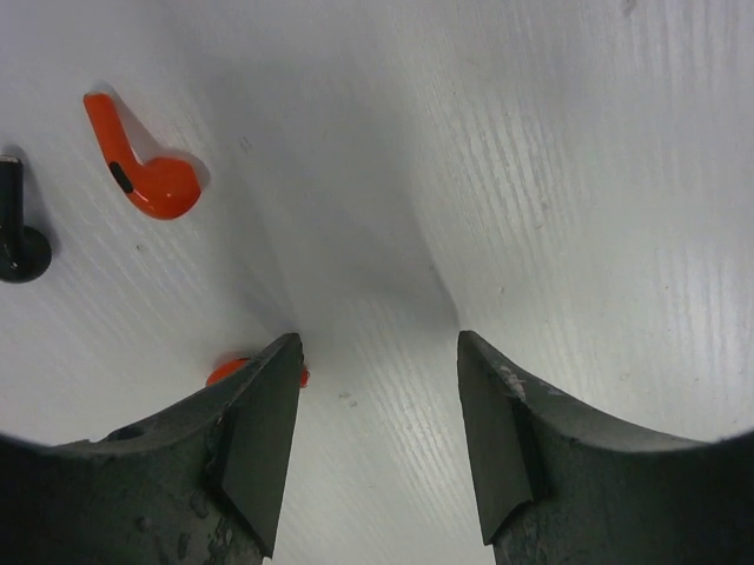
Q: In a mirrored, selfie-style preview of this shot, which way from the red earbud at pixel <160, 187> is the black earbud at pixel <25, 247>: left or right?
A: Right
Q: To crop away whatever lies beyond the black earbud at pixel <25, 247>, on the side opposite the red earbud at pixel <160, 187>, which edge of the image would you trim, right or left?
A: Left
